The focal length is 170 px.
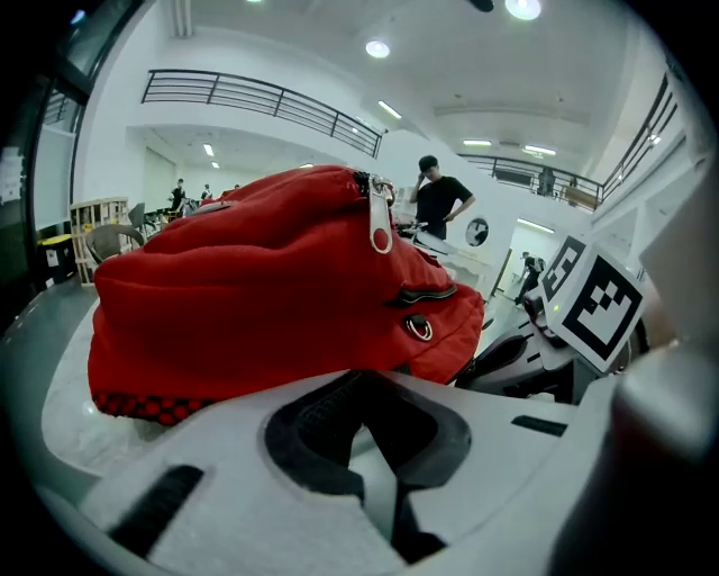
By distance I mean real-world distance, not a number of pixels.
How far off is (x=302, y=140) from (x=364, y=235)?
470.1 cm

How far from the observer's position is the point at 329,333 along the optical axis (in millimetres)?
104

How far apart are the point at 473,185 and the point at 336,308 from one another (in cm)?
393.0

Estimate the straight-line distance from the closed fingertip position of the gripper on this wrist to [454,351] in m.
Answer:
0.097

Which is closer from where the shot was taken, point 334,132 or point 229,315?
point 229,315

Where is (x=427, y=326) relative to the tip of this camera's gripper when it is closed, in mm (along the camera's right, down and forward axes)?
(57, -15, 47)

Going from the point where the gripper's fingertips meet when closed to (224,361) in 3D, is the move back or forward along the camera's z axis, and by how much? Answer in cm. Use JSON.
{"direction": "back", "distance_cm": 3.0}

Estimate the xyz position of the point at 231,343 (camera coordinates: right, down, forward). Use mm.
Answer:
(-75, 33, 83)

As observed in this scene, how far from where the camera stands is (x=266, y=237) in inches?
3.73

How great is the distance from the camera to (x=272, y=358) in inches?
3.62

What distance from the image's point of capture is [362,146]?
4.088 meters

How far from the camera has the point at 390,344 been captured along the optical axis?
12.8 centimetres

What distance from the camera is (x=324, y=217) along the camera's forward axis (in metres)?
0.101

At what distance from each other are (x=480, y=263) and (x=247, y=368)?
3.228 m

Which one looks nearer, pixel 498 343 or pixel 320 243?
pixel 320 243

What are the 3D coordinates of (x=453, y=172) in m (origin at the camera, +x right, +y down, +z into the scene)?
(1.917, -2.379, 2.858)

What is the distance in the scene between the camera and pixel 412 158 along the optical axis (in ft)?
11.119

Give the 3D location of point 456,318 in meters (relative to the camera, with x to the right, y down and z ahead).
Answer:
(0.119, 0.039, 0.192)

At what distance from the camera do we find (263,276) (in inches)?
3.40

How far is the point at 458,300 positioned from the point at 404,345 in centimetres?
14.3

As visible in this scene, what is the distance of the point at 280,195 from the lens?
9.8 cm

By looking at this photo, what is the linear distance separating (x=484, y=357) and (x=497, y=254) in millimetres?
3445

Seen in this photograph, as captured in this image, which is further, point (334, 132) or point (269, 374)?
point (334, 132)

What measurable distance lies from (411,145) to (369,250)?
488.4cm

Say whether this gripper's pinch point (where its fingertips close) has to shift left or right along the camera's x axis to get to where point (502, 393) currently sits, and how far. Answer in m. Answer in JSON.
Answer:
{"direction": "right", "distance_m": 0.122}

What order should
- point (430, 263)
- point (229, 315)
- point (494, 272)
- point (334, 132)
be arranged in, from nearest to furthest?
1. point (229, 315)
2. point (430, 263)
3. point (494, 272)
4. point (334, 132)

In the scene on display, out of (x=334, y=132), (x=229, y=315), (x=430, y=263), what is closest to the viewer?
(x=229, y=315)
